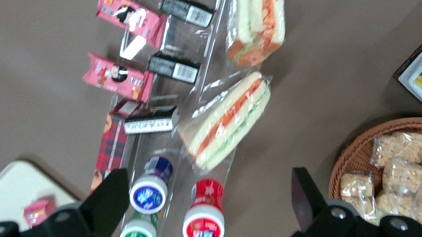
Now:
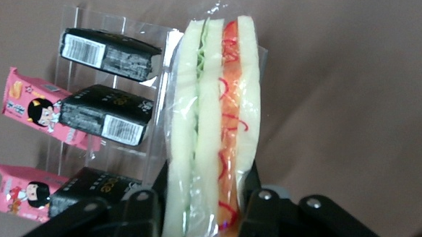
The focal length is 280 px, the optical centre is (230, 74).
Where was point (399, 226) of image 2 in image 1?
[355, 116]
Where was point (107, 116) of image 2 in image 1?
[190, 7]
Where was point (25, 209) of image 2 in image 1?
[109, 83]
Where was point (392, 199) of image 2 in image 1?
[352, 97]
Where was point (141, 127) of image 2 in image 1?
[210, 15]
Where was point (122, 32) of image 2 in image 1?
out of view
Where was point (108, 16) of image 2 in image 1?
out of view
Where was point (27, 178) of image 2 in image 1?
[110, 62]
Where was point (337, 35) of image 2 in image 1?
out of view
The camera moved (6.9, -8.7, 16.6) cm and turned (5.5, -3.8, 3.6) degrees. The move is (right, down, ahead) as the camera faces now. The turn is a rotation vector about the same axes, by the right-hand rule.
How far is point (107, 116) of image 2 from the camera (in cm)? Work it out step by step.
Same point in image 1: (190, 7)
Lens distortion: small
With the camera's turn undone = (190, 7) rotated by (-5.5, 3.8, -3.6) degrees = (206, 37)
Shift in x = 206 - 107 = 99 px
Pixels from centre = 206 - 230 = -24 px
Depth = (focal length * move right - pixels from centre * move ahead) / shift = (280 * 6.9 - (-24) * 16.6) / 99 = (1932 - (-398.4)) / 99 = 2330.4 / 99 = 23.5 cm
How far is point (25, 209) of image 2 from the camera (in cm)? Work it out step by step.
Same point in image 1: (109, 83)
Lens distortion: small
With the camera's turn undone = (109, 83) rotated by (-5.5, 3.8, -3.6) degrees = (131, 116)
Shift in x = 131 - 25 = 106 px
Pixels from centre = 131 - 230 = -99 px
Depth = (focal length * move right - pixels from centre * move ahead) / shift = (280 * 6.9 - (-99) * 16.6) / 106 = (1932 - (-1643.4)) / 106 = 3575.4 / 106 = 33.7 cm
